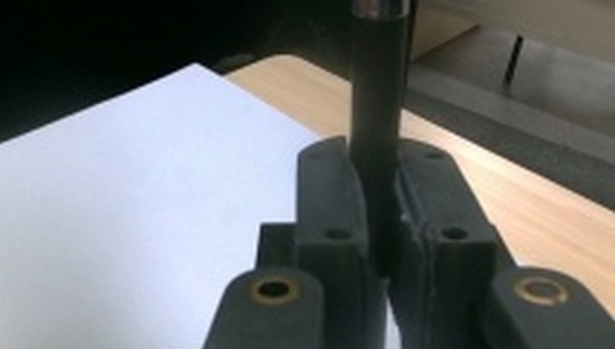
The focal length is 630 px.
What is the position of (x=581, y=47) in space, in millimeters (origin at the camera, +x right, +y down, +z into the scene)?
(621, -289, 1401)

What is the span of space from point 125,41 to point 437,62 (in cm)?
131.1

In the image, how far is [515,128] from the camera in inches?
64.53

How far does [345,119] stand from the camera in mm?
530

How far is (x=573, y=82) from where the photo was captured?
1797 millimetres

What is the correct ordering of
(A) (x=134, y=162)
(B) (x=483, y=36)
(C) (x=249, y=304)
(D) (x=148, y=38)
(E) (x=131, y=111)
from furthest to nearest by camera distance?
(B) (x=483, y=36) → (D) (x=148, y=38) → (E) (x=131, y=111) → (A) (x=134, y=162) → (C) (x=249, y=304)

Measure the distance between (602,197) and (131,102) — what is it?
118.7cm

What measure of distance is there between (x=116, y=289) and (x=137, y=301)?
0.054 feet

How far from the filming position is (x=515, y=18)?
58.80 inches

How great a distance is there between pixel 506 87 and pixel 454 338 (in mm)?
1828

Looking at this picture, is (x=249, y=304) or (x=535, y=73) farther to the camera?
(x=535, y=73)

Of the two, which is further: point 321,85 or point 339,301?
point 321,85

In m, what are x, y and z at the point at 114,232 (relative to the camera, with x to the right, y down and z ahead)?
(-0.123, 0.036, 0.402)

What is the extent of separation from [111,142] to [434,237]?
444 mm

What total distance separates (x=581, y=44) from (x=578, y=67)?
0.504 m

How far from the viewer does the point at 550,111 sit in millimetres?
1691

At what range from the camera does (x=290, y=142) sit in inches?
18.41

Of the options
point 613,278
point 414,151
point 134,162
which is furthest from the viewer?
point 134,162

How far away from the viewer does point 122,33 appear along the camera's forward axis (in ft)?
2.716

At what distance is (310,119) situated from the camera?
53.3 centimetres

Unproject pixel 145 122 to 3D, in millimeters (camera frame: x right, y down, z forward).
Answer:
(-130, -42, 506)

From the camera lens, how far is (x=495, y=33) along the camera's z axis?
2072 millimetres
